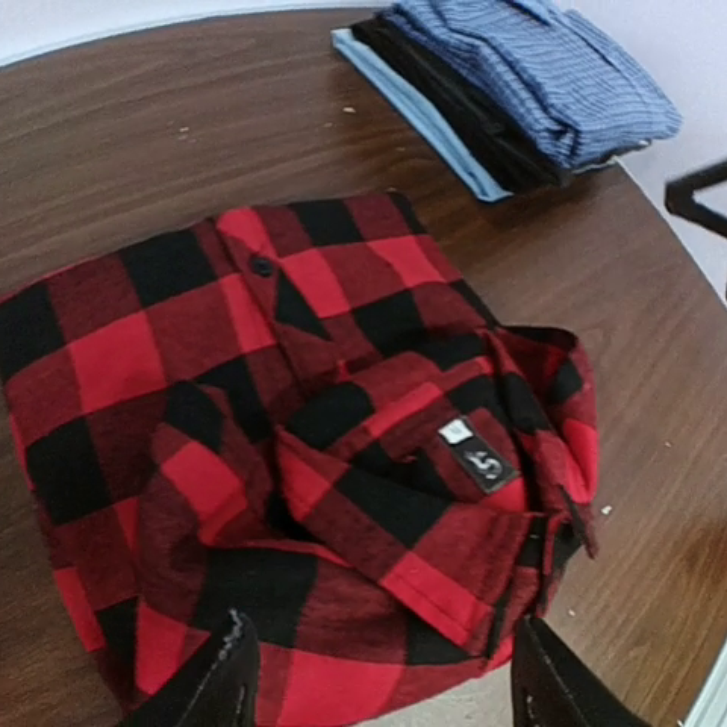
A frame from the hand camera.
Measure how far the cloth at column 247, row 393 is from the gripper's fingertips. [centimetres] Roughly is fine. Answer: 15 cm.
